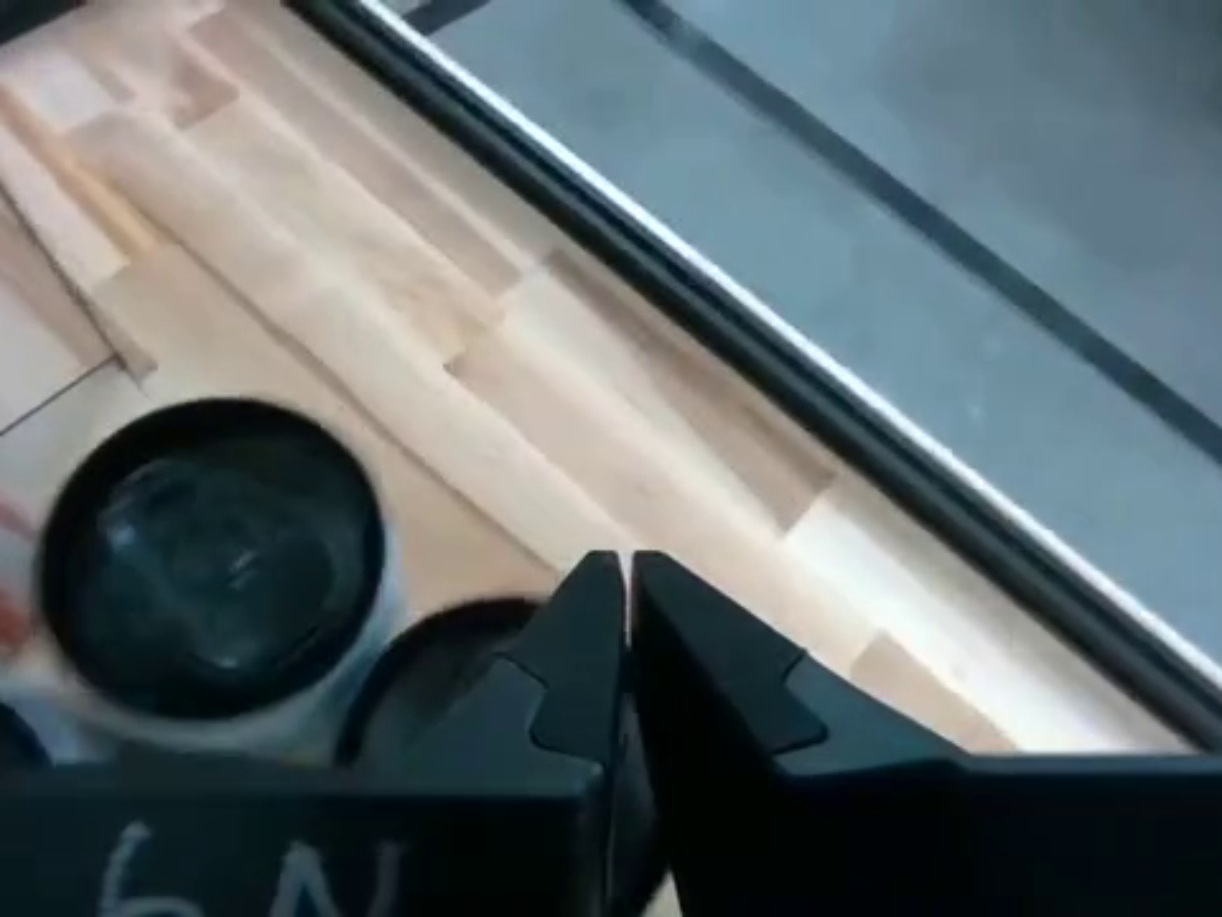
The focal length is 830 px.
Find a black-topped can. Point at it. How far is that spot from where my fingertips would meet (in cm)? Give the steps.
Where the fingertips would meet: at (641, 595), depth ≈ 10.9 cm
Black-topped can: at (222, 607), depth ≈ 12.8 cm
Forward = object depth - fingertip depth = 12.8 - 10.9 = 1.9 cm
Right of the fingertips ≈ -6.3 cm
Down from the fingertips ≈ 0.5 cm
Straight-line distance = √(forward² + right² + down²) = √(1.9² + (-6.3)² + 0.5²) = 6.6 cm
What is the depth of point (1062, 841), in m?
0.036
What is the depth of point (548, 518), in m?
0.351
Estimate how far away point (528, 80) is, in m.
1.662
